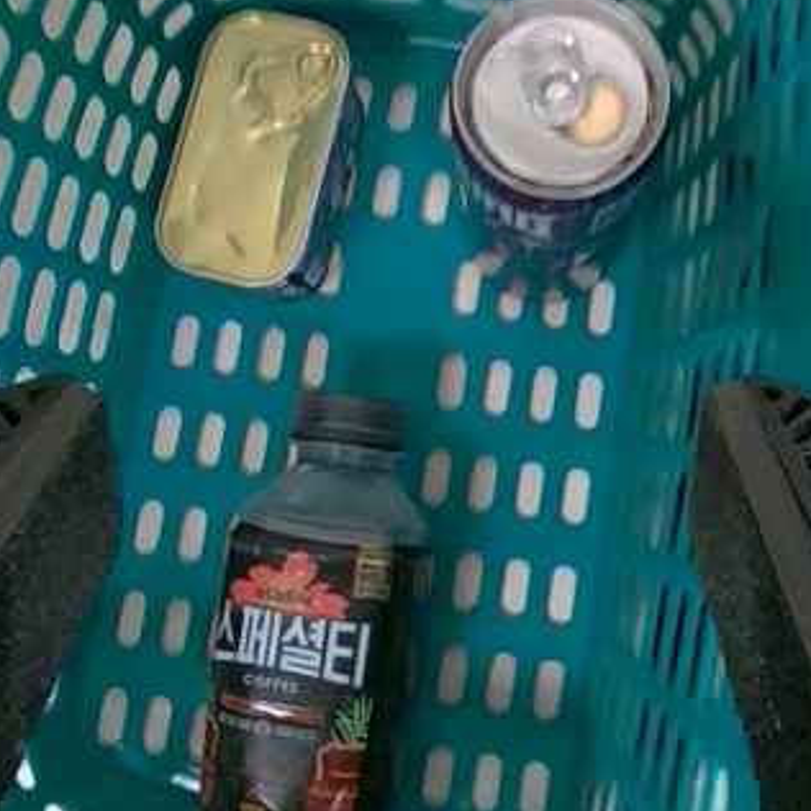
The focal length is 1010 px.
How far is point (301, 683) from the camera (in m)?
0.315
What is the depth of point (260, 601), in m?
0.320
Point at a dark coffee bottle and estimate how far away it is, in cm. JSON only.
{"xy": [301, 699], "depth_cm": 31.4}
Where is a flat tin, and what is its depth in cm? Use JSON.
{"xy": [252, 157], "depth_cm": 36.5}
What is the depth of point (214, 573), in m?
0.391
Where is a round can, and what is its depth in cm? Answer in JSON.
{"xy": [558, 109], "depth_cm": 25.4}
